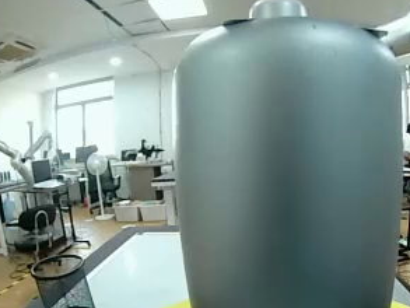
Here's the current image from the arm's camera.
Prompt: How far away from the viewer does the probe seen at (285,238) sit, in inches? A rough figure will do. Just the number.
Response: 2

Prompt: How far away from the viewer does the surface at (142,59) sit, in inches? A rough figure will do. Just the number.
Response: 197

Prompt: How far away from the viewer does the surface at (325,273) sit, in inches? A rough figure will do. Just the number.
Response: 2

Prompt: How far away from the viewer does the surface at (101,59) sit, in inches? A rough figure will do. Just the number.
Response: 185

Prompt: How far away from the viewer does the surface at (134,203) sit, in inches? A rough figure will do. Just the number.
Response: 162

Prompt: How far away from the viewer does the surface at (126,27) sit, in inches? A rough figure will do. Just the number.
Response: 146

